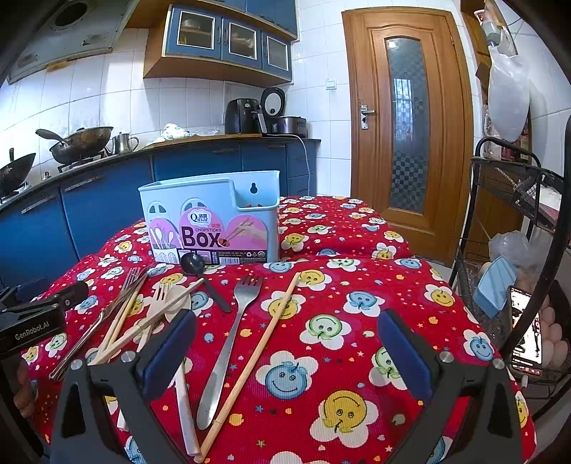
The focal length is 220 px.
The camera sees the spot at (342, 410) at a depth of 10 cm.
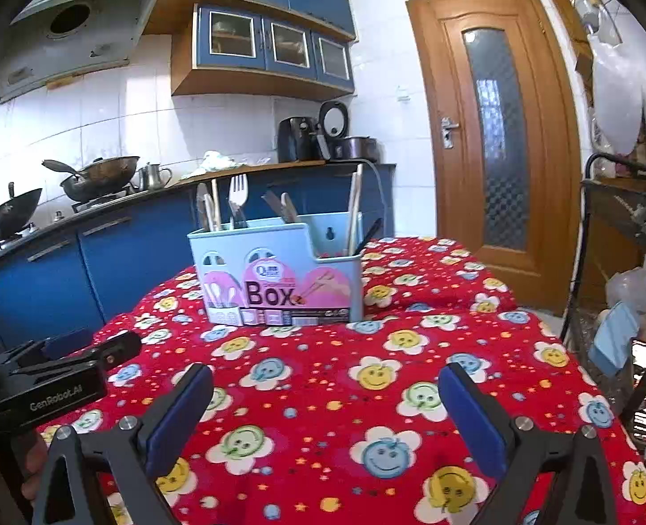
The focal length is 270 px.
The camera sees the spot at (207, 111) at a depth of 120 cm.
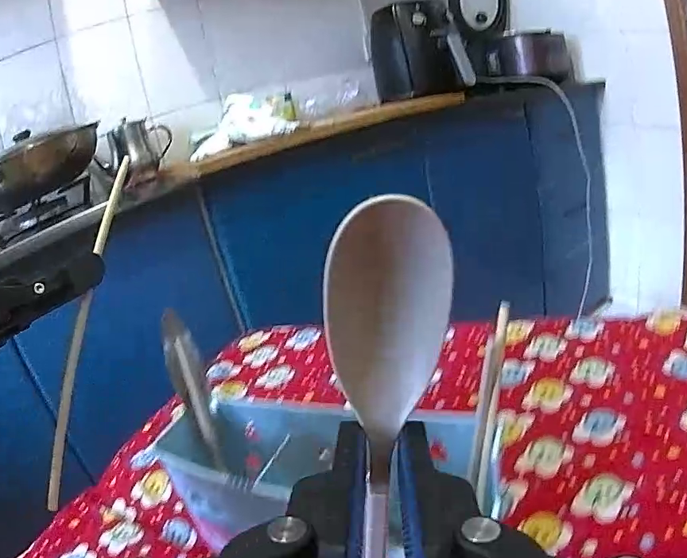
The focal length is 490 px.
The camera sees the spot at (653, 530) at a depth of 22 cm.
